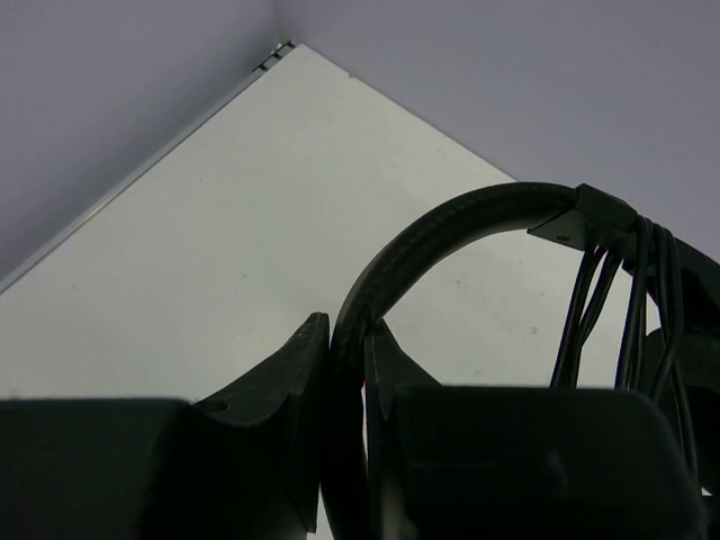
camera range to pixel <245, 296> (inches) = 18.5
camera range to pixel <296, 155> (inches) = 21.3
camera range to pixel <378, 375> (inches) = 3.6
camera range to pixel <453, 116> (inches) = 21.4
camera range to pixel <250, 228> (inches) = 19.7
camera range to pixel <449, 379> (inches) = 17.9
